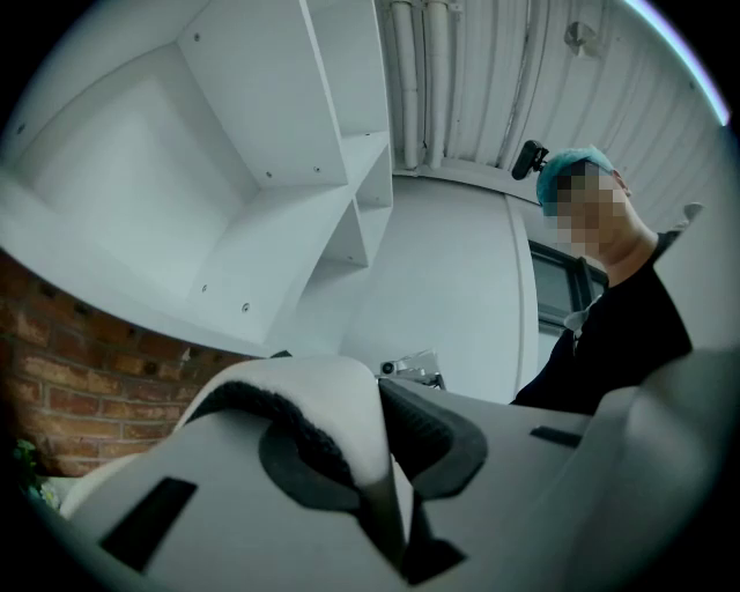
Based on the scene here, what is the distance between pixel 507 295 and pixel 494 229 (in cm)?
48.0

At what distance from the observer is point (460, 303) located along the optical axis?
31.72 inches

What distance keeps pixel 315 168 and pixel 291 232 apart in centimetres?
13.6

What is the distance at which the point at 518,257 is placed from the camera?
86.6 centimetres

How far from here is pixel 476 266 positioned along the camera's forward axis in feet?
2.87

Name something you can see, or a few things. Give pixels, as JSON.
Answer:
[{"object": "white strap", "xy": [328, 398]}]

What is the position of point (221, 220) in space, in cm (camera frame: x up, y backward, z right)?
(15.7, -28.0, -30.7)

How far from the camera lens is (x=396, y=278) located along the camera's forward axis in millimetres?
905

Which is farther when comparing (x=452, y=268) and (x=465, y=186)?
(x=465, y=186)

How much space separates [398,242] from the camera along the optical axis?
1.00 metres

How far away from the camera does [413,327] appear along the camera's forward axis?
0.79 meters

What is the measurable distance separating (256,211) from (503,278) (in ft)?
3.64

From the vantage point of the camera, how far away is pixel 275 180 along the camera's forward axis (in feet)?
1.04

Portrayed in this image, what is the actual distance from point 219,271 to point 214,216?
0.12m

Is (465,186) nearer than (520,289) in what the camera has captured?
No

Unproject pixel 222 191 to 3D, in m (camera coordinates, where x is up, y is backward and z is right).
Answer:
(0.212, -0.260, -0.299)

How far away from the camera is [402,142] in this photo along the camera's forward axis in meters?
0.92

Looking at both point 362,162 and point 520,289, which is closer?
point 362,162
